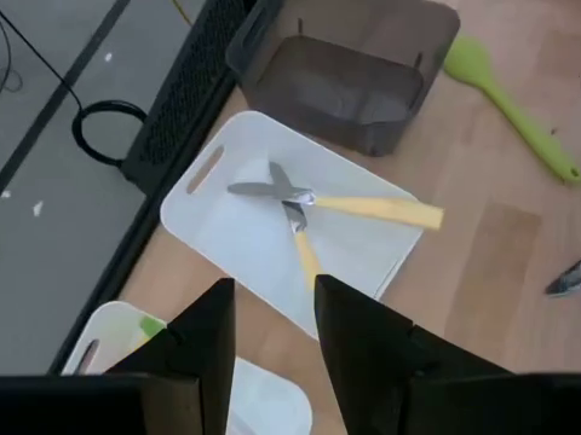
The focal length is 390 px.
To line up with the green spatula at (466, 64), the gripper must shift right.
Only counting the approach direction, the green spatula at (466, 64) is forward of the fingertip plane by 0.359 m.
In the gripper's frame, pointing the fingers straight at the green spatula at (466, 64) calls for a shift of 0.241 m right and 0.072 m up.
